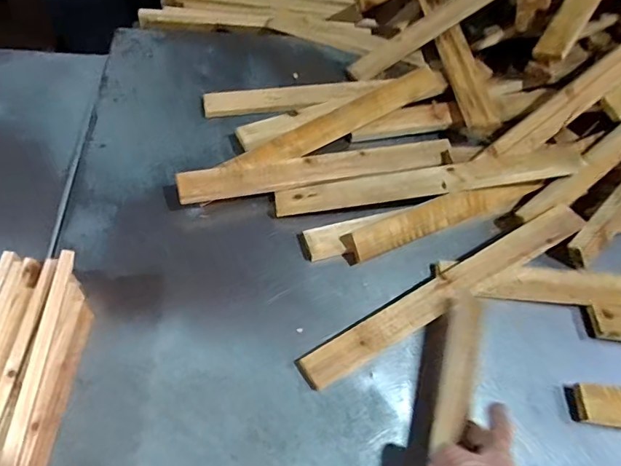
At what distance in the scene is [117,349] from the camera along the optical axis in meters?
0.609

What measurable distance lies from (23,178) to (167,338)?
0.405 metres

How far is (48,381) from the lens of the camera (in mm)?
523

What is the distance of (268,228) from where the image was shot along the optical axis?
77.2 cm

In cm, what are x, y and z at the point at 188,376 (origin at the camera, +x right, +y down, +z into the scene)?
(-17.3, 20.3, 61.6)

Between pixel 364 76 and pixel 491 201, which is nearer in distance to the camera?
pixel 491 201

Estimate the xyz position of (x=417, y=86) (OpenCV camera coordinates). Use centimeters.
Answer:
(19.5, -27.8, 91.8)

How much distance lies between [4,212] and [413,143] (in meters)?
0.746

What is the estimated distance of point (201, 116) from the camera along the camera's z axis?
34.46 inches

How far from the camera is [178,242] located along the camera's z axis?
2.361 feet

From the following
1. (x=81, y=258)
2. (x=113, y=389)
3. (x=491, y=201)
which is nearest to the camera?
(x=113, y=389)

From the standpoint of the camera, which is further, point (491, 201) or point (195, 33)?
point (195, 33)

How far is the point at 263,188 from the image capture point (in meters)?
0.780

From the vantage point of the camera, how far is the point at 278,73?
99.1 centimetres

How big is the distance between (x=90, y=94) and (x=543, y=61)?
889 mm

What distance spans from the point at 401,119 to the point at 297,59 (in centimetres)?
27.9

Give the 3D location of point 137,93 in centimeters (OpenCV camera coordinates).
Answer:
(-35.2, -28.2, 88.0)

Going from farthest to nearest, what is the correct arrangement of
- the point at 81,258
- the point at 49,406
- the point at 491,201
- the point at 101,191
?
1. the point at 491,201
2. the point at 101,191
3. the point at 81,258
4. the point at 49,406

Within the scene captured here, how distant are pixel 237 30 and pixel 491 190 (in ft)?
2.105

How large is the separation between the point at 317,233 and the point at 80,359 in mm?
416

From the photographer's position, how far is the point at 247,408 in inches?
23.85

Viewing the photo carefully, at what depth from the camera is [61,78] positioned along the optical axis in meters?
0.879

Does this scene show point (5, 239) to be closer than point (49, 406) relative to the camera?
No
